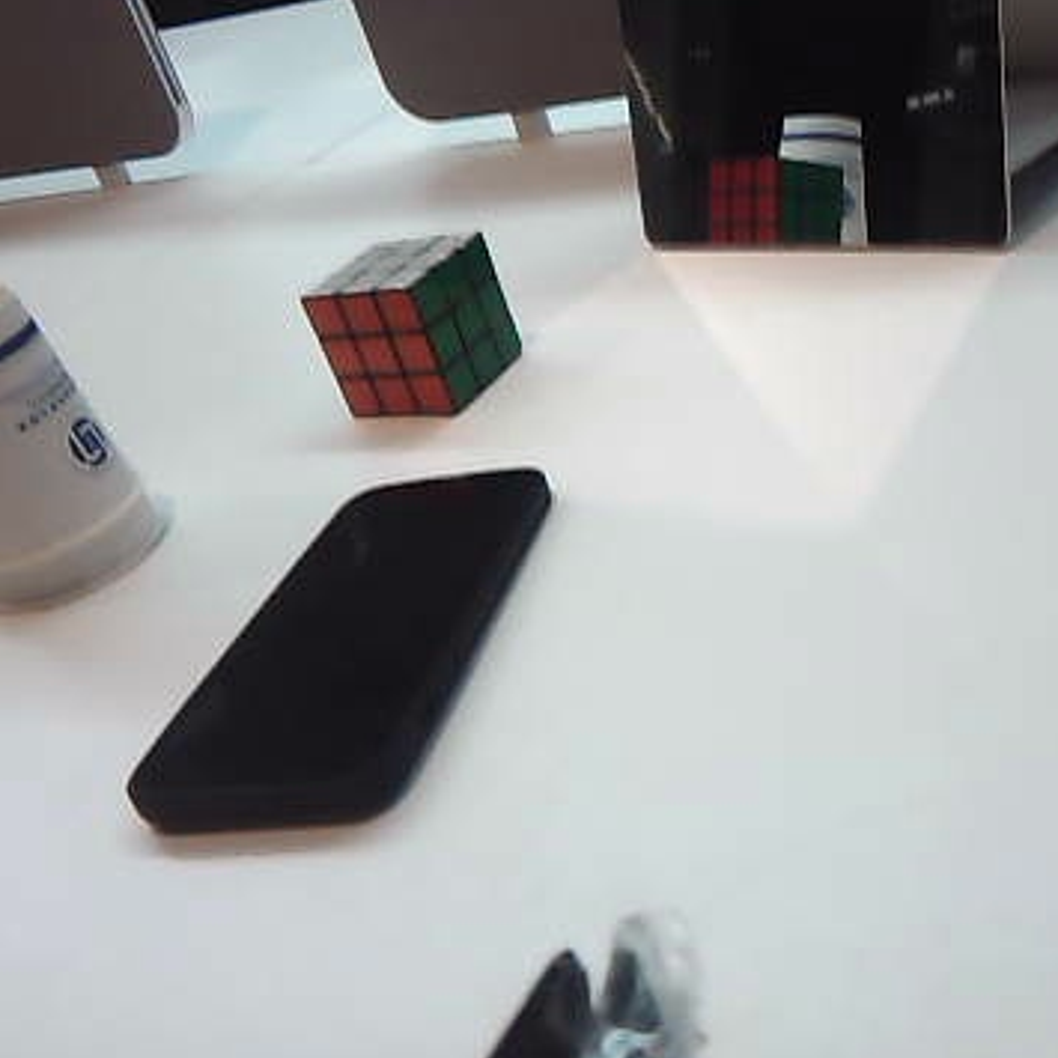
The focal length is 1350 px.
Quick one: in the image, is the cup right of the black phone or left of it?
Left.
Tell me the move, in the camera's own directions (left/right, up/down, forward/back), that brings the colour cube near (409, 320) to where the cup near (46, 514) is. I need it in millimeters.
Left 116 mm, down 74 mm, back 54 mm.
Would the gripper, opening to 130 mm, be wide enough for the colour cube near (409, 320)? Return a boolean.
True
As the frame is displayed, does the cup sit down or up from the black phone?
Up.
